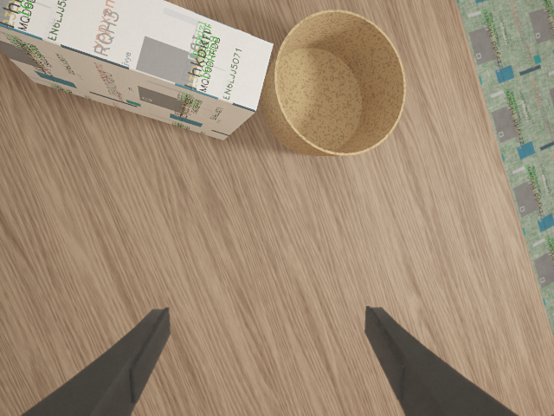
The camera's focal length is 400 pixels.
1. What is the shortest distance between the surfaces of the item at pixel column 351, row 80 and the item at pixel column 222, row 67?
~1.9 cm
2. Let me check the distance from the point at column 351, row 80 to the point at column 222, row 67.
~21.5 cm
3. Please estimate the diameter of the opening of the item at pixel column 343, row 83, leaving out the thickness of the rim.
~12.6 cm
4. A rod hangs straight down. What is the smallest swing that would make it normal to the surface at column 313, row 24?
~85°
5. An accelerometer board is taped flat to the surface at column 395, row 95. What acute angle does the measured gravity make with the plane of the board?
~5°
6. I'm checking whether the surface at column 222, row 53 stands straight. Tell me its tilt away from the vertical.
~90°
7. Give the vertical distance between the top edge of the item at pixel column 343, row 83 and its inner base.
~6.9 cm
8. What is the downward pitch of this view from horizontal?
~73°
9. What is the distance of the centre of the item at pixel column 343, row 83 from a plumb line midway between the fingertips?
~19.4 cm
